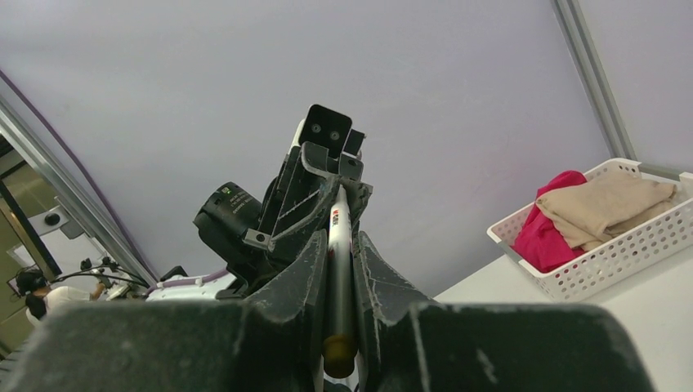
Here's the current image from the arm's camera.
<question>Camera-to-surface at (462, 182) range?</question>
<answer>31 in from the camera.</answer>
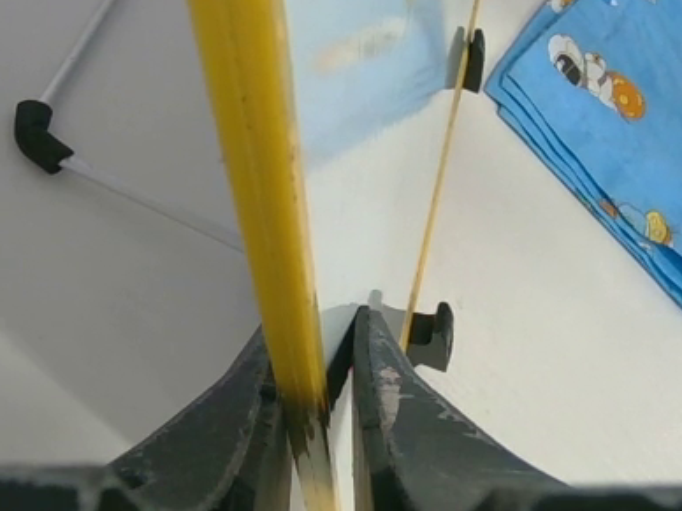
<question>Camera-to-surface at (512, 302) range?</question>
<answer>14 in from the camera.</answer>
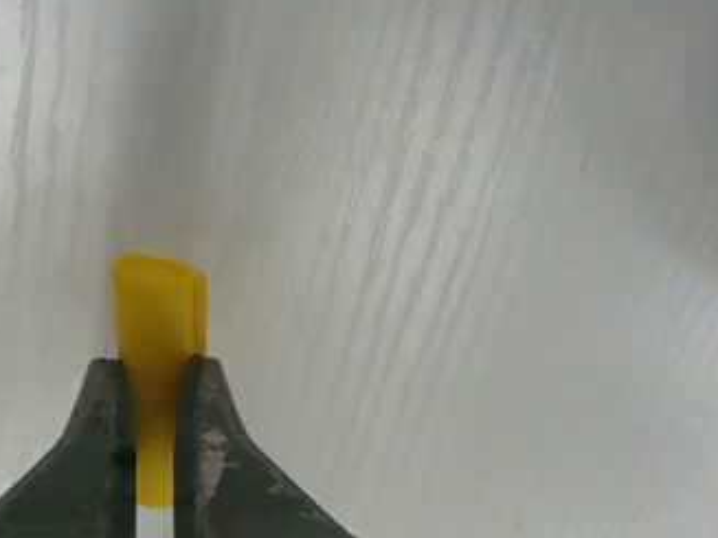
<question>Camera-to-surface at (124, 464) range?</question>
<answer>4 in from the camera.</answer>
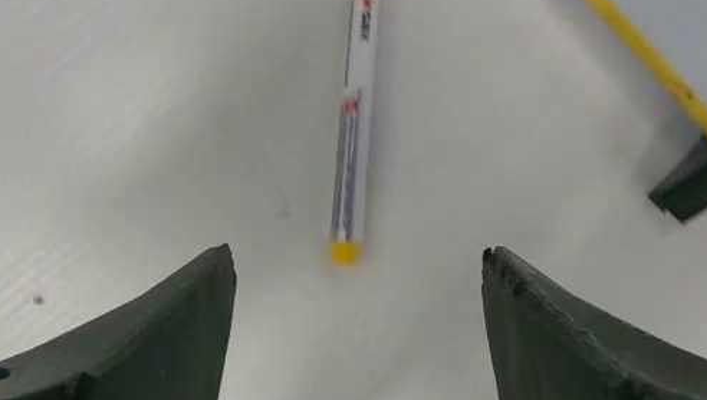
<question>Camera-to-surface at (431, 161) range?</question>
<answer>9 in from the camera.</answer>
